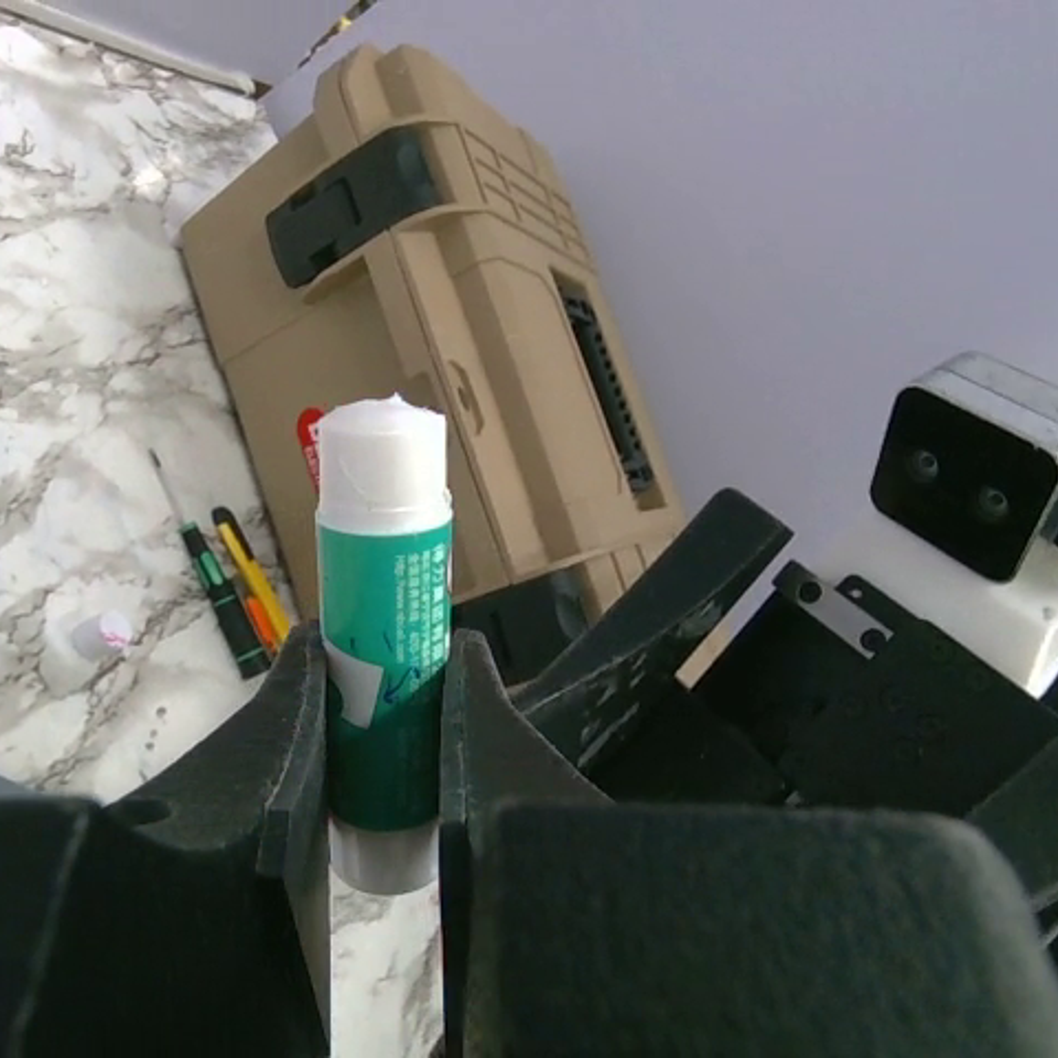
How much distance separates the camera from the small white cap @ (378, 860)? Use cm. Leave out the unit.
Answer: 12.9
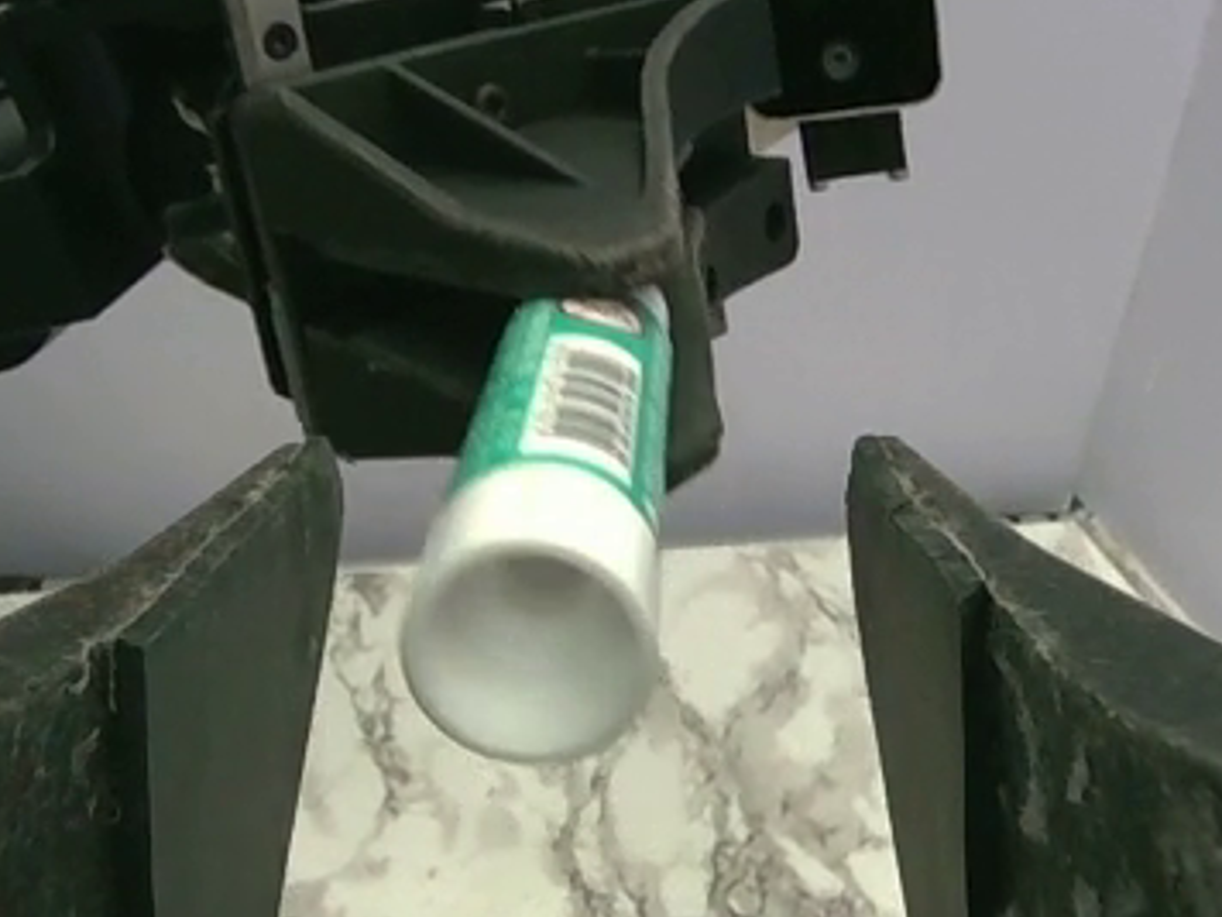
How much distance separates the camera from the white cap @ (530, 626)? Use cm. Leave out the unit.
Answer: 10.0
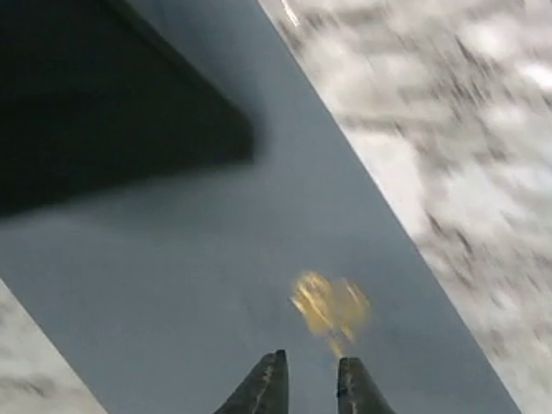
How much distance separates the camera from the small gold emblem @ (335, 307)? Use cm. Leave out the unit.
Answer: 19.0
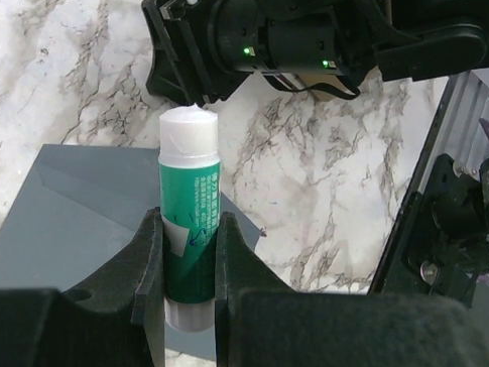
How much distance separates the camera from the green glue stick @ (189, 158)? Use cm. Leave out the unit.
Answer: 11.5
